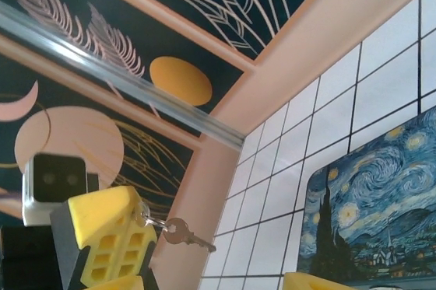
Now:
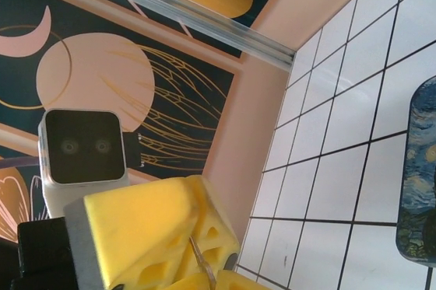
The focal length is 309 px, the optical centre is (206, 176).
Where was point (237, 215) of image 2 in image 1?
[189, 275]
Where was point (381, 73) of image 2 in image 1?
[302, 161]
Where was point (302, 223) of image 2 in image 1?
[244, 279]
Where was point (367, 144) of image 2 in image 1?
[292, 213]
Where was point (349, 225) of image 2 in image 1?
[277, 278]
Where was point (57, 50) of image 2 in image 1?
[38, 118]
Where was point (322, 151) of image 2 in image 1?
[261, 219]
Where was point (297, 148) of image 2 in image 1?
[242, 215]
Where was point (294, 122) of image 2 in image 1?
[241, 194]
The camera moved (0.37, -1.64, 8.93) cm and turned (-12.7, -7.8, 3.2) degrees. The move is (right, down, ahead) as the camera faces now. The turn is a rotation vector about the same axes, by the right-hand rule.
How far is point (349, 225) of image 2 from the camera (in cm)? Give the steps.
Same point in image 1: (277, 278)
Lens distortion: small
With the camera's turn undone = (277, 278) rotated by (12.7, 7.8, -3.2) degrees = (322, 204)
Parallax in x = 322 − 349 = -27 px
Pixels from centre = 322 − 206 = 116 px
Depth = (focal length × move right − pixels from centre × move ahead) / parallax = (309 × 0.37 − 116 × 8.93) / (-27) = (114.33 − 1035.88) / (-27) = -921.55 / (-27) = 34.1 cm
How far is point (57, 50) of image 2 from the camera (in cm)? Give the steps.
Same point in image 1: (38, 118)
Lens distortion: small
With the camera's turn undone = (38, 118) rotated by (12.7, 7.8, -3.2) degrees = (76, 58)
Parallax in x = 76 − 57 = 19 px
Pixels from centre = 76 − 206 = -130 px
Depth = (focal length × move right − pixels from centre × move ahead) / parallax = (309 × 0.37 − (-130) × 8.93) / 19 = (114.33 − (-1160.9)) / 19 = 1275.23 / 19 = 67.1 cm
